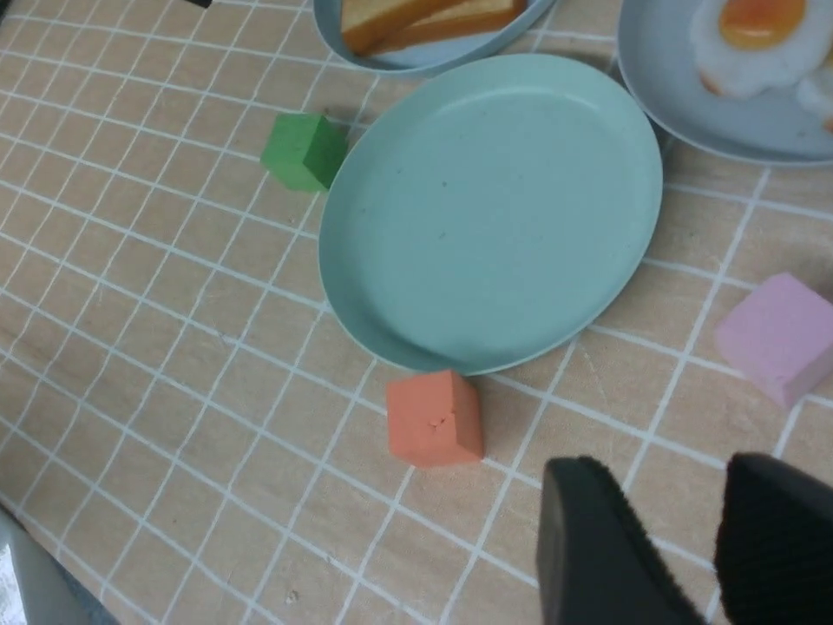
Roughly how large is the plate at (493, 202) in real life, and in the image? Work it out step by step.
Actual size ≈ 18.5 cm
Endpoints: (340, 320), (641, 110)
Size in the image = √((641 - 340)² + (320 - 110)²) = 367 px
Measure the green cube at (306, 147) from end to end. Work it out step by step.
Actual size ≈ 4.9 cm
Endpoints: (290, 188), (319, 116)
Size in the image = √((319 - 290)² + (188 - 116)²) = 78 px
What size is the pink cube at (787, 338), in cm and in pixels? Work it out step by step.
Actual size ≈ 4.2 cm
Endpoints: (743, 301), (829, 373)
Size in the image = √((829 - 743)² + (373 - 301)²) = 112 px
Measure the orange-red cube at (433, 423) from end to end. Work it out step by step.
Actual size ≈ 4.5 cm
Endpoints: (428, 374), (438, 466)
Size in the image = √((438 - 428)² + (466 - 374)²) = 93 px
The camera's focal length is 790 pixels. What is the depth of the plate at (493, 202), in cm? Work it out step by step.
Depth = focal length · actual size / size in the image = 790 · 18.5 / 367 = 39.8 cm
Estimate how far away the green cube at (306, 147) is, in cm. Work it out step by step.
Depth = focal length · actual size / size in the image = 790 · 4.9 / 78 = 49.6 cm
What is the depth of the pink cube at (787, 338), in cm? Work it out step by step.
Depth = focal length · actual size / size in the image = 790 · 4.2 / 112 = 29.6 cm
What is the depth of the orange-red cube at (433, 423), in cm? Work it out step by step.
Depth = focal length · actual size / size in the image = 790 · 4.5 / 93 = 38.2 cm
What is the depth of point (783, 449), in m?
0.320
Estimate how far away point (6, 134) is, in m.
0.707
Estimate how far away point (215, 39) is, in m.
0.609
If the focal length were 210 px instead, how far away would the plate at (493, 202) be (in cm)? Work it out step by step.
Depth = focal length · actual size / size in the image = 210 · 18.5 / 367 = 10.6 cm
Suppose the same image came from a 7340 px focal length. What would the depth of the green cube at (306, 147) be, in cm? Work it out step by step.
Depth = focal length · actual size / size in the image = 7340 · 4.9 / 78 = 461.1 cm
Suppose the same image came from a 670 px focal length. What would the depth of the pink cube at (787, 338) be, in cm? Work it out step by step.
Depth = focal length · actual size / size in the image = 670 · 4.2 / 112 = 25.1 cm
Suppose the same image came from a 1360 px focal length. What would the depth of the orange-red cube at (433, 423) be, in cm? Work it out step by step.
Depth = focal length · actual size / size in the image = 1360 · 4.5 / 93 = 65.8 cm
